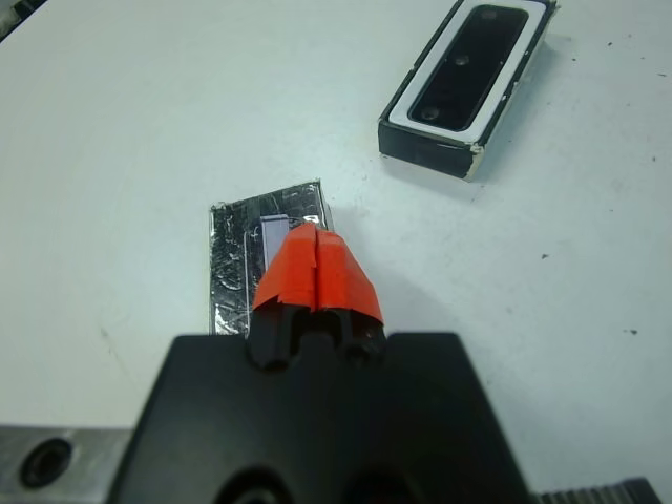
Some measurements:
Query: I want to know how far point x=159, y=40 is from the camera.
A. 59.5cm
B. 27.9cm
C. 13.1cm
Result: B
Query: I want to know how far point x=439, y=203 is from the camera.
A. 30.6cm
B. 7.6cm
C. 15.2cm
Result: C
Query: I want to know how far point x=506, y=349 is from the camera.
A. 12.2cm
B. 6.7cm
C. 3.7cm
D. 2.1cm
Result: A
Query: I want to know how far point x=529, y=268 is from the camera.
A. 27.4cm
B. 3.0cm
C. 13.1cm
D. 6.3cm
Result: C
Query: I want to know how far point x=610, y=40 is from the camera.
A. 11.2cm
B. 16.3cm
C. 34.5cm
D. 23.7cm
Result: B
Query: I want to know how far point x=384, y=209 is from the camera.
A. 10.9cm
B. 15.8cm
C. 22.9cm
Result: B
